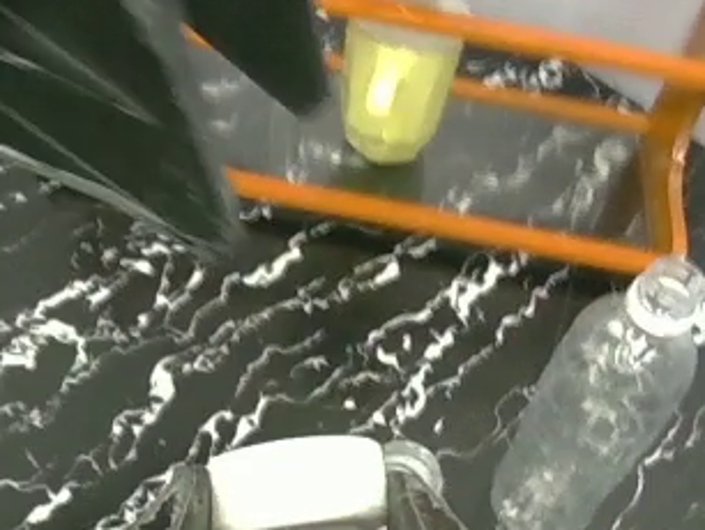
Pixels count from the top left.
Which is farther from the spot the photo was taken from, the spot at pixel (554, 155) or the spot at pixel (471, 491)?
Looks like the spot at pixel (554, 155).
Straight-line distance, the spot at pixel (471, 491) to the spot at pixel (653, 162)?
Just about 34.9 cm.
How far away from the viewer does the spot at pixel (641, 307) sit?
It's about 41.0 cm away.
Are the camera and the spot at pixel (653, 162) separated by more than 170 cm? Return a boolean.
False
